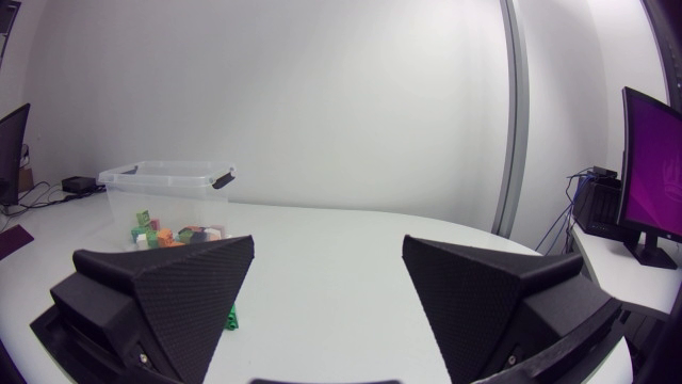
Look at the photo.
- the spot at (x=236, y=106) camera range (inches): 29.6
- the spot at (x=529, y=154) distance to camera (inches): 29.6
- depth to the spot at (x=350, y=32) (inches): 27.8
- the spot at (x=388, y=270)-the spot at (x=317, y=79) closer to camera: spot at (x=388, y=270)
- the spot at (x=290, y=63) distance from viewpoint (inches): 28.6
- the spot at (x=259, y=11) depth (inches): 26.8
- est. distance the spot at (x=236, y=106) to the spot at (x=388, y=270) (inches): 26.9
